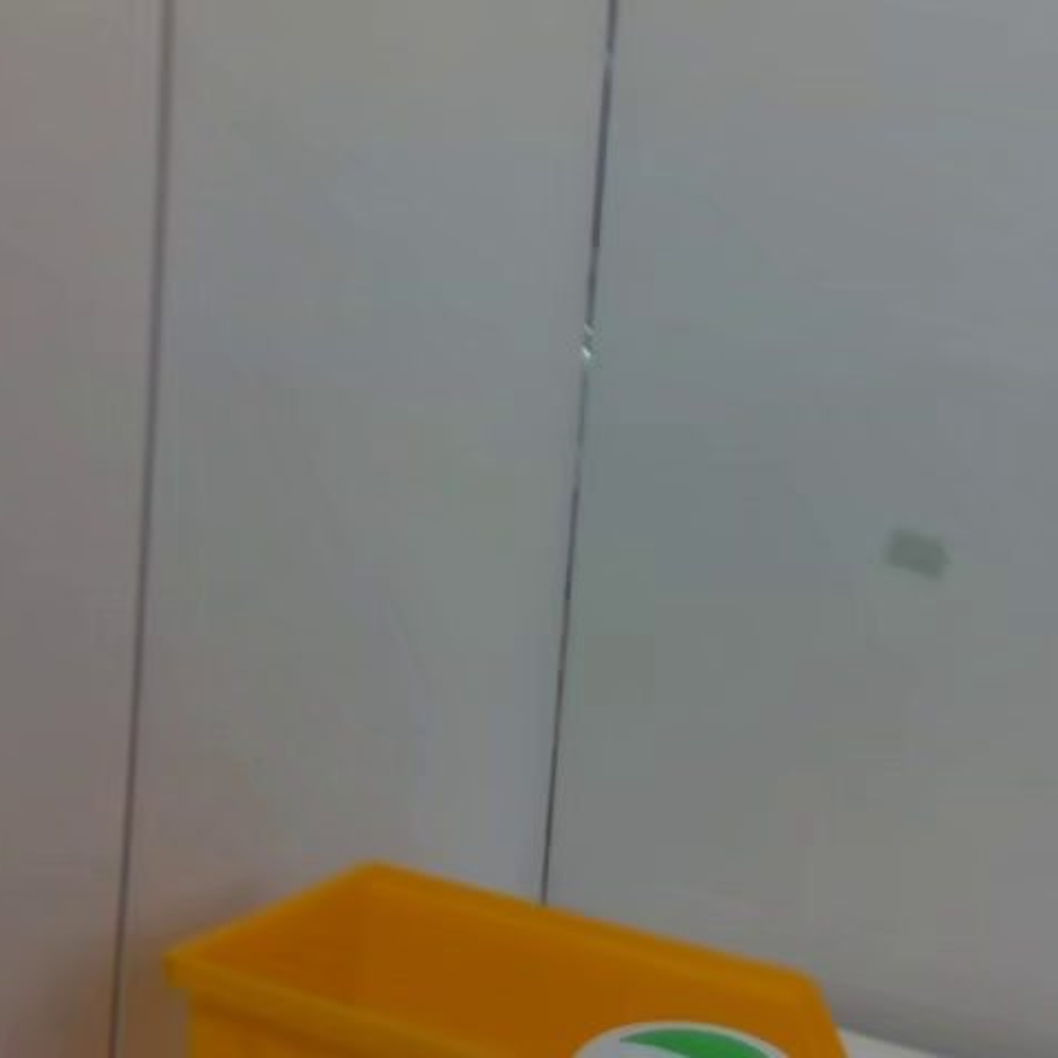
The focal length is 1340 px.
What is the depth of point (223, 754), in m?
0.528
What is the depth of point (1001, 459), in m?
0.704
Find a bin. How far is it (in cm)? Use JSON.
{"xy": [395, 964], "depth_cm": 51.7}
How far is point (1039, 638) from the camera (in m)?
0.703
